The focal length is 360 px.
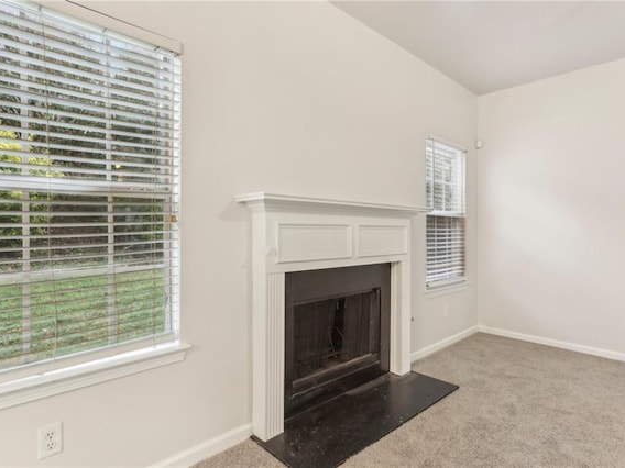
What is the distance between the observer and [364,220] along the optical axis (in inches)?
104

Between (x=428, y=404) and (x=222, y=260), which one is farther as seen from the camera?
(x=428, y=404)

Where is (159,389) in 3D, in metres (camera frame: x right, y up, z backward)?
(-0.75, -0.76, -1.77)

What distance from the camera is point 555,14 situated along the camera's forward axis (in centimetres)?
270

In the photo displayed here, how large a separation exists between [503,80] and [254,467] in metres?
4.18

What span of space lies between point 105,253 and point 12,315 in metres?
0.40

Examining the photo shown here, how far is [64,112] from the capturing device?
151 cm

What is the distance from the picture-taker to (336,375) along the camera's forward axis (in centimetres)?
262

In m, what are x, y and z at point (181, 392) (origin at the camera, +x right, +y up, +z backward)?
(-0.67, -0.81, -1.85)

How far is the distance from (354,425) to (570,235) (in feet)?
9.93

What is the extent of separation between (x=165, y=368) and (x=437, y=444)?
5.09 feet

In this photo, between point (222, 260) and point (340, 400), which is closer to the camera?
point (222, 260)

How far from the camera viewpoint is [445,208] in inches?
153

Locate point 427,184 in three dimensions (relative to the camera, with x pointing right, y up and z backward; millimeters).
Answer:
(1137, 495, -3605)

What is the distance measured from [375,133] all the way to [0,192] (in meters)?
2.42

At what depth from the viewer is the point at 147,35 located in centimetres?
170

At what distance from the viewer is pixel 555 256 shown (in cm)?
381

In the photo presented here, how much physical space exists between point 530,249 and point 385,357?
86.3 inches

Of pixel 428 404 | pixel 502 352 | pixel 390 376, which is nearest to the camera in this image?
pixel 428 404

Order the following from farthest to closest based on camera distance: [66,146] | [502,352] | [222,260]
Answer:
[502,352], [222,260], [66,146]

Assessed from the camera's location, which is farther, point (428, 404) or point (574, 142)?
point (574, 142)

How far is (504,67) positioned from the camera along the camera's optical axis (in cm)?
357

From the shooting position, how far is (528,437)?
2.14 metres
